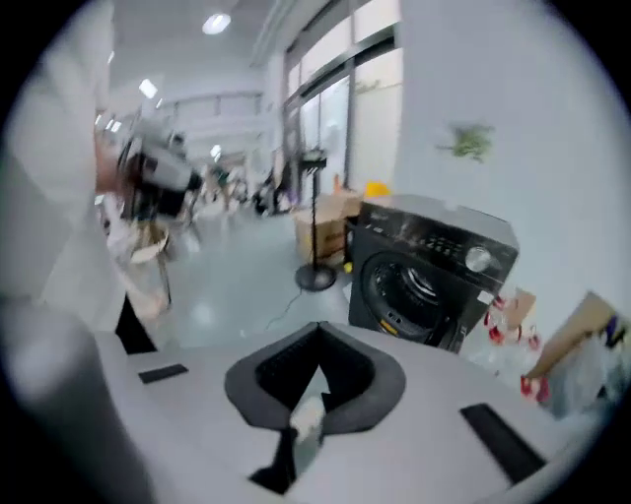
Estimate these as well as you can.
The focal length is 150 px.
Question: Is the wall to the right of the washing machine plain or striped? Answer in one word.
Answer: Plain

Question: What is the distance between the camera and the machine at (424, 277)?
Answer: 0.43 metres

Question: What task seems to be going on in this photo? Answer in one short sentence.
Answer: Someone seems to be handling a hand-held gripper device near a washing machine.

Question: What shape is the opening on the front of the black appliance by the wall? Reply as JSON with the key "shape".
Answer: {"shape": "round"}

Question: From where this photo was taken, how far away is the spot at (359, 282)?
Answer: 0.78 metres

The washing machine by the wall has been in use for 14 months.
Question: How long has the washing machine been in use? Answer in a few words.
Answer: 14 months

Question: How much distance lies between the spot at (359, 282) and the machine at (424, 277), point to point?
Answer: 0.38 metres

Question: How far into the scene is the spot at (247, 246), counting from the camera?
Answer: 2.16 metres

